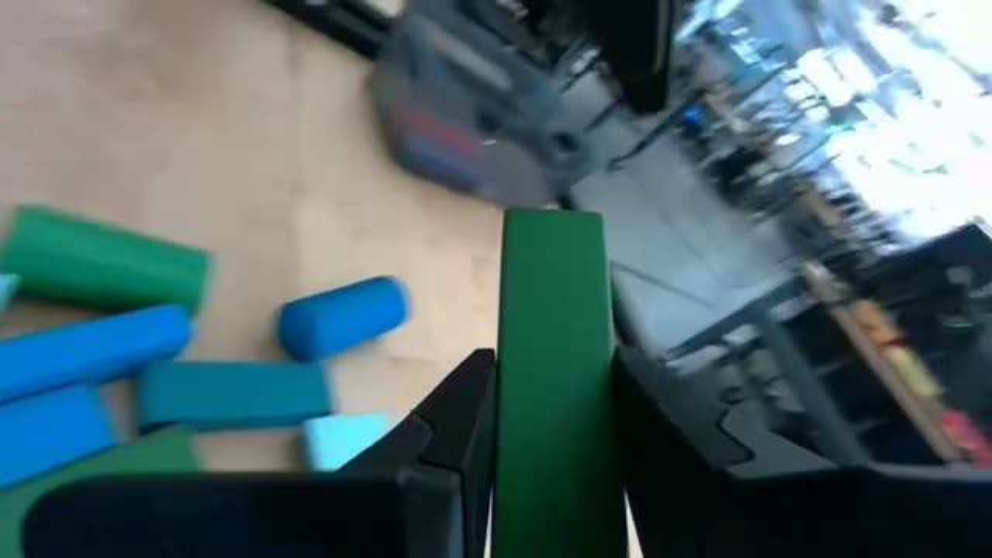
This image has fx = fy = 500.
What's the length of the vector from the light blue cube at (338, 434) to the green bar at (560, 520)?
14.7 cm
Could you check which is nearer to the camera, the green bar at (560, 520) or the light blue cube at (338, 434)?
the green bar
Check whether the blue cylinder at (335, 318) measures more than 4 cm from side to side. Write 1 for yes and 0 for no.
0
